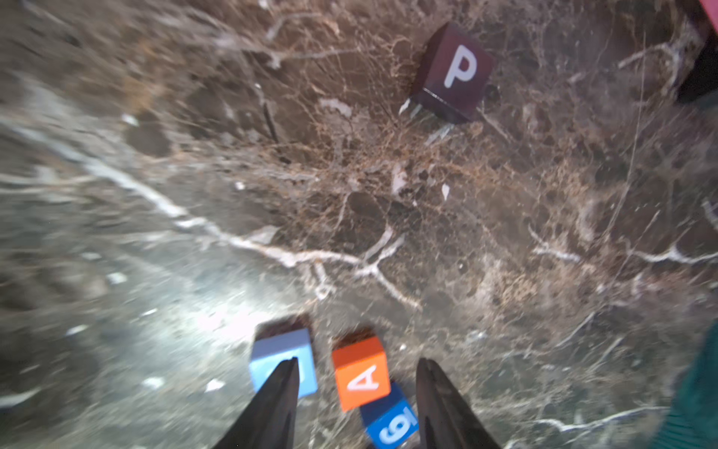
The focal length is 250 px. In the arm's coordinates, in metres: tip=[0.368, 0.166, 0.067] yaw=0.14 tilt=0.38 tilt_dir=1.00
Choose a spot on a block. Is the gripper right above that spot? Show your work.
Block: pixel (360, 360)
Where the gripper would land: (334, 306)
Offset right in the image: about 0.013 m
Offset up in the image: about -0.025 m
Image right, in the arm's axes = (cos(yaw), sin(yaw)) = (cos(0.14), sin(0.14)) = (0.990, 0.140)
Image up, in the arm's axes = (-sin(yaw), cos(yaw)) = (-0.140, 0.990)
Move = offset right * image right + offset up * image up = 0.013 * (0.990, 0.140) + (-0.025) * (-0.140, 0.990) = (0.016, -0.023) m
Goal = tip + move = (0.368, 0.166) + (0.016, -0.023) = (0.384, 0.143) m
Length of the move = sqrt(0.016^2 + (-0.023)^2) = 0.028 m
Lined up (within 0.02 m)? 0.028 >= 0.02, so no
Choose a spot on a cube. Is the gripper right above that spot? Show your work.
Cube: pixel (390, 420)
Where the gripper would land: (334, 306)
Offset right in the image: about 0.033 m
Offset up in the image: about -0.069 m
Image right, in the arm's axes = (cos(yaw), sin(yaw)) = (cos(0.14), sin(0.14)) = (0.990, 0.140)
Image up, in the arm's axes = (-sin(yaw), cos(yaw)) = (-0.140, 0.990)
Move = offset right * image right + offset up * image up = 0.033 * (0.990, 0.140) + (-0.069) * (-0.140, 0.990) = (0.042, -0.064) m
Goal = tip + move = (0.368, 0.166) + (0.042, -0.064) = (0.410, 0.102) m
Length of the move = sqrt(0.042^2 + (-0.064)^2) = 0.077 m
Lined up (within 0.02 m)? 0.077 >= 0.02, so no
